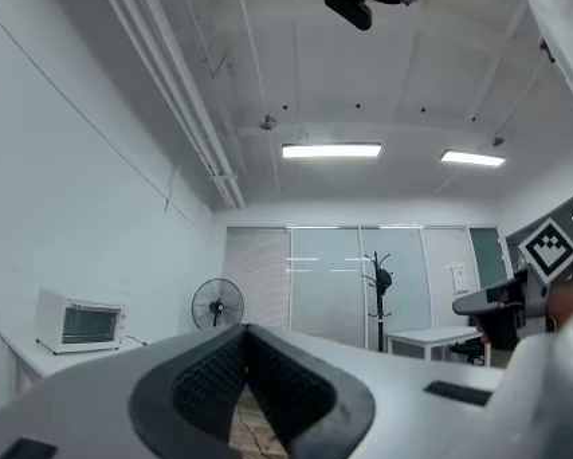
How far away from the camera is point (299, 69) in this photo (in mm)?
2190

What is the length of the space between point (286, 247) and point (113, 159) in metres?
2.55

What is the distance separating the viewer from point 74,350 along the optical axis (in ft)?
1.61

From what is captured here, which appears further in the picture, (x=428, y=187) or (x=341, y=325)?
(x=428, y=187)

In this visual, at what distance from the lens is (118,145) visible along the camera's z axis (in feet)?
3.95

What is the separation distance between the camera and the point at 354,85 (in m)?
2.42

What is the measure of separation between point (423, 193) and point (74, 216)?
15.505 feet

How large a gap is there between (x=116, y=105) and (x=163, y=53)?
1.914 ft

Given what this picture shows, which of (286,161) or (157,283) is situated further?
(286,161)

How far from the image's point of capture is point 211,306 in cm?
246.7

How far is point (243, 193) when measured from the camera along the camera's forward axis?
11.558 ft

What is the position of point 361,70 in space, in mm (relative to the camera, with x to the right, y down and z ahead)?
(1053, -2005, 2218)

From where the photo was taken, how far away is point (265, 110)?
1938mm

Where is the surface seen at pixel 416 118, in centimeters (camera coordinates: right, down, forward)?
(208.2, -166.7, 277.8)

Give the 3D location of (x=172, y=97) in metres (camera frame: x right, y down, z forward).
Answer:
(-0.957, -1.195, 1.410)

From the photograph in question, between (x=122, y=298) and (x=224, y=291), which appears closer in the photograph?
(x=122, y=298)

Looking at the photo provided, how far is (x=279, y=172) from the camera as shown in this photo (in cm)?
364.6

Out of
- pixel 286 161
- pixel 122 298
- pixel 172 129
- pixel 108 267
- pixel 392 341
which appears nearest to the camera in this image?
pixel 108 267

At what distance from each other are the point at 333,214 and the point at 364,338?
76.36 inches

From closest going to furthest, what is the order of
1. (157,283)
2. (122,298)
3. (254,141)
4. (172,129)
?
(122,298) → (157,283) → (172,129) → (254,141)

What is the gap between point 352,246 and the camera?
10.439ft

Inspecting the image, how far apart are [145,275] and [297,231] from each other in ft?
7.50

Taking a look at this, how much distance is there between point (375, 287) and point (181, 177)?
10.241 ft
